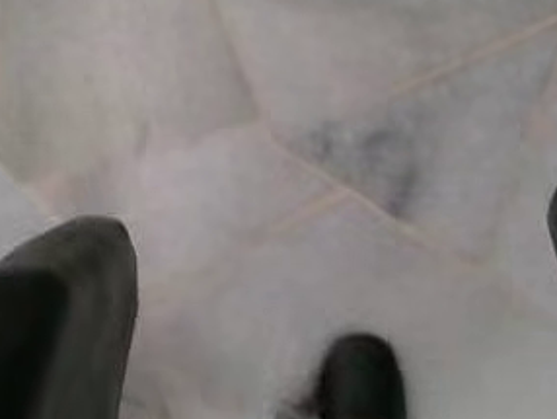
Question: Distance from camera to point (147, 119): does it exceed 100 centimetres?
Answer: No.

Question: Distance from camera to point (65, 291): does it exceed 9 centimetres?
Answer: No.

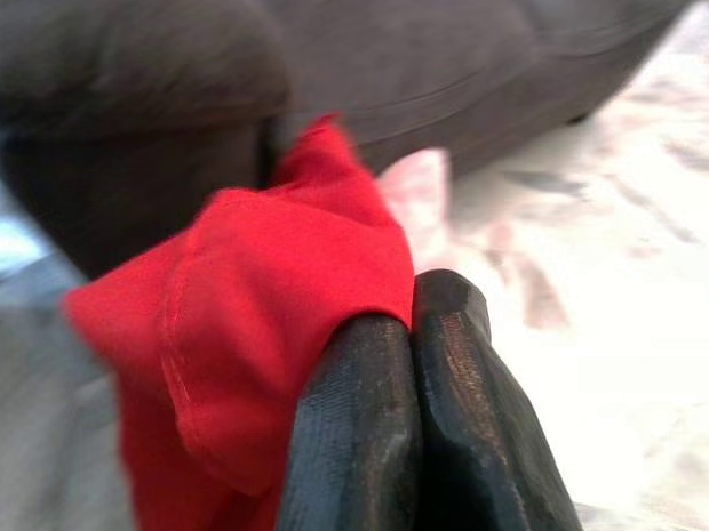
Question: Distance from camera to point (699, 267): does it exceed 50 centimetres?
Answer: Yes.

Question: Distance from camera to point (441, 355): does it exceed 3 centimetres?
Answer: Yes.

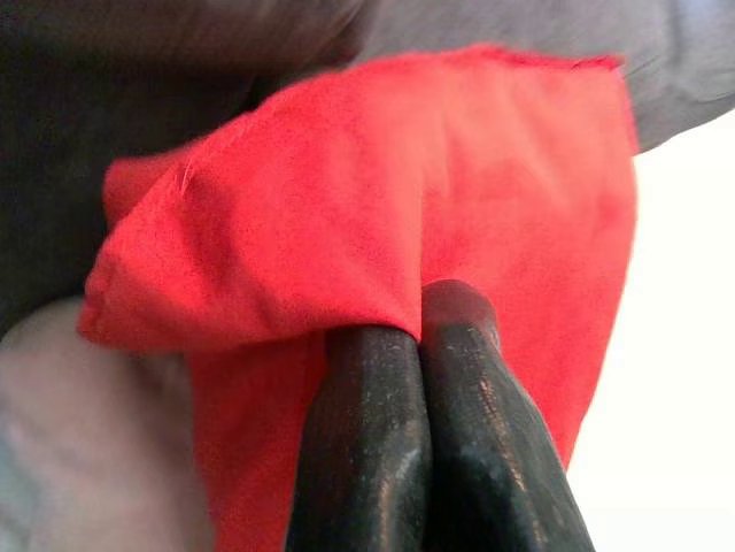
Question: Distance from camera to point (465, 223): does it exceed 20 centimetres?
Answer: No.

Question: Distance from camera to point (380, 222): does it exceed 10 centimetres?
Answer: No.

